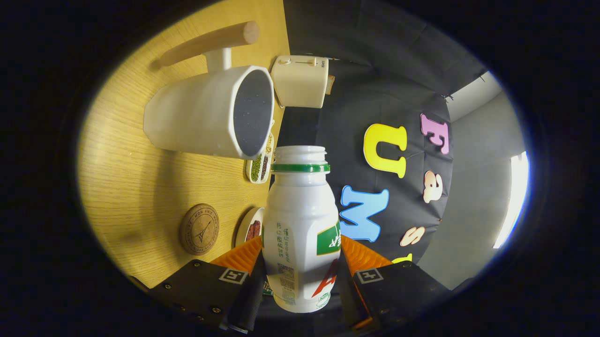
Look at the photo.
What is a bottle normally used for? Holding liquids
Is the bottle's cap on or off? The bottle's cap is off.
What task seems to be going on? A gripper is holding a white bottle over a table, seemingly to move it or pour from it.
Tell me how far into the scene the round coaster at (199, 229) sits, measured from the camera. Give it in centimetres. 15.8 cm
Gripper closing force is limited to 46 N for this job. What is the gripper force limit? 46 N
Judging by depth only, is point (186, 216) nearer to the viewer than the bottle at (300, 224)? no
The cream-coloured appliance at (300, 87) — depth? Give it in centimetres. 34.3 cm
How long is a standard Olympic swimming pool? A standard Olympic swimming pool is 50 metres long.
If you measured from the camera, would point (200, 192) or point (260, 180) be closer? point (200, 192)
